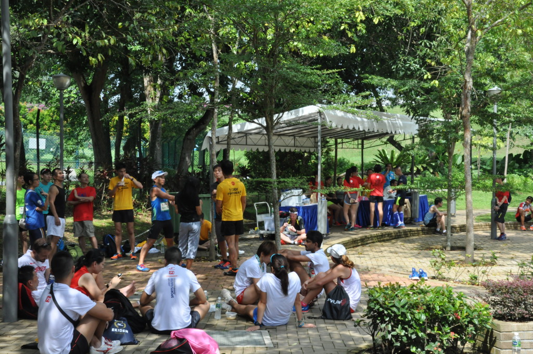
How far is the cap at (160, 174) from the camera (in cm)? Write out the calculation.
Edge pixels: (151, 177), (167, 172)
Physical size: about 26.7 cm
Size in pixels = sqrt((167 - 151)^2 + (177 - 172)^2) = 17 px
Focal length: about 840 px
Depth = focal length * physical size / size in pixels = 840 * 26.7 / 17 = 1319.3 cm
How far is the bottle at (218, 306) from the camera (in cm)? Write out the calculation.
Edge pixels: (219, 296), (217, 319)
Physical size: about 24.2 cm
Size in pixels = sqrt((219 - 217)^2 + (319 - 296)^2) = 23 px
Depth = focal length * physical size / size in pixels = 840 * 24.2 / 23 = 883.8 cm
